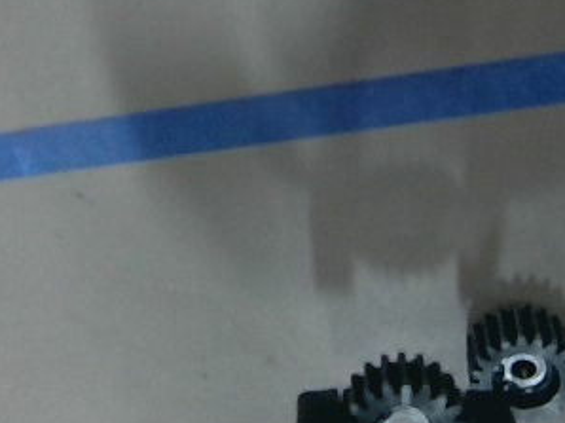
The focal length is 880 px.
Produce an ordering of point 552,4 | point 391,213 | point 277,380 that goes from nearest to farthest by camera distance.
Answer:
point 552,4 < point 391,213 < point 277,380

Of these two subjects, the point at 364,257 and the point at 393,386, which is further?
the point at 364,257

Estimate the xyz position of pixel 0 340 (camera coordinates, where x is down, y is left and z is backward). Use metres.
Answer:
(0.027, 0.060, -0.195)

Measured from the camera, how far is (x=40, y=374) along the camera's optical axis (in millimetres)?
198

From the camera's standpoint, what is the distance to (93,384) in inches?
7.77

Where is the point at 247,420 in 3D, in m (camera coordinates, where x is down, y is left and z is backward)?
(0.045, 0.007, -0.197)

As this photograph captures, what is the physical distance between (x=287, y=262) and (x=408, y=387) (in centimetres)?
4.0

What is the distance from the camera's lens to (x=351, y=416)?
150mm

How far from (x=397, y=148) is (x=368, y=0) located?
0.095 feet

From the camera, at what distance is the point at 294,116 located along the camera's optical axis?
16.3 centimetres

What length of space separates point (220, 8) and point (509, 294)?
8.0 centimetres

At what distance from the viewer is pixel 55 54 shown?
0.163 m

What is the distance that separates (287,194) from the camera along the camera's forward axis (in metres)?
0.171

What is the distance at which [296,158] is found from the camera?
0.167 meters

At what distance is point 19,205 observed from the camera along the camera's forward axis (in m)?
0.179

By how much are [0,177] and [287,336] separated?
6.6 cm

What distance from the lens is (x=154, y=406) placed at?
19.9 cm

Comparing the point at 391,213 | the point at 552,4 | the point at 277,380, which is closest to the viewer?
the point at 552,4

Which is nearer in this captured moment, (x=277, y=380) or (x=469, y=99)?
(x=469, y=99)

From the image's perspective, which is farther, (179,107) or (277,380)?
(277,380)

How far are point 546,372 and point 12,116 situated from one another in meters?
0.115

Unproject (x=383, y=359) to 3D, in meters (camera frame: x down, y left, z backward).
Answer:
(0.025, -0.018, -0.154)
